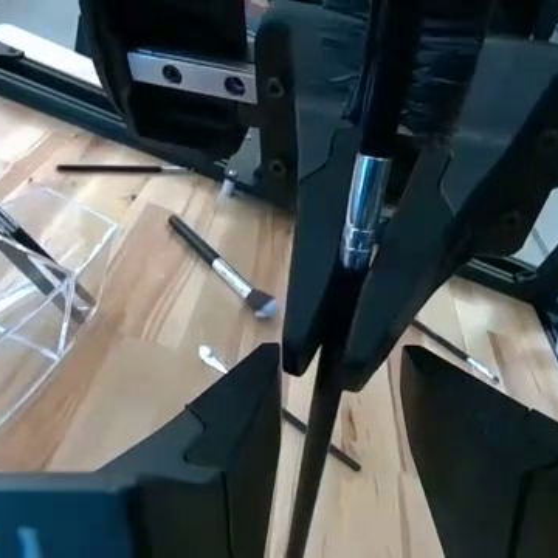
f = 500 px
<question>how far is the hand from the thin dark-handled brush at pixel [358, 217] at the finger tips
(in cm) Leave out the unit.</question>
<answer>3</answer>
